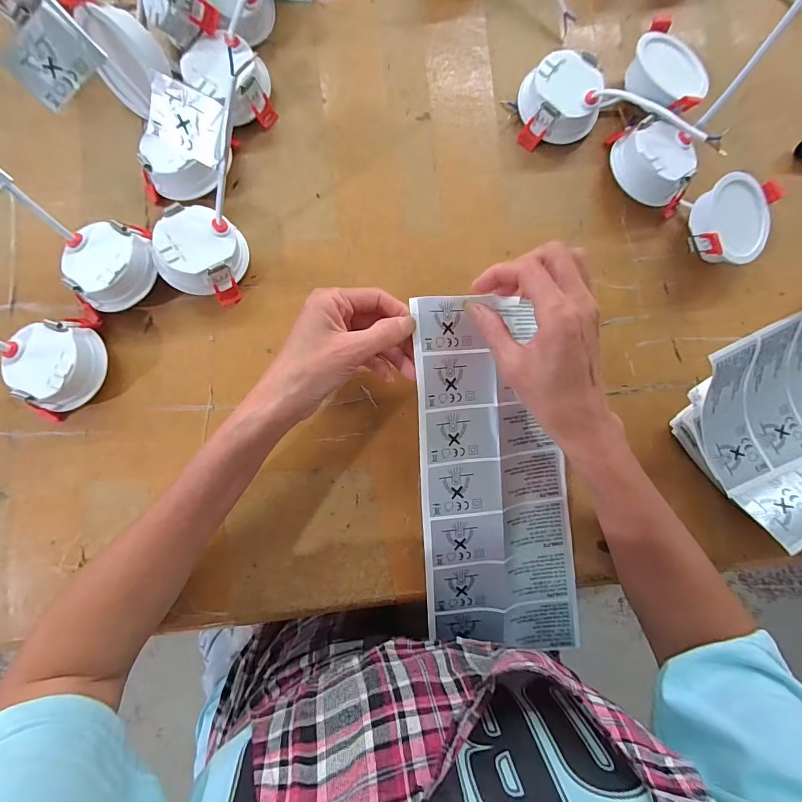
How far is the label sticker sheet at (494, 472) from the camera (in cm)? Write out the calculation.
Endpoints: (488, 294), (506, 646)
Real size ≈ 28.2 cm
Size in pixels = √((506 − 488)² + (646 − 294)²) = 352 px
Focal length ≈ 390 px
Distance from the camera = focal length × real size / size in pixels = 390 × 28.2 / 352 = 31.2 cm
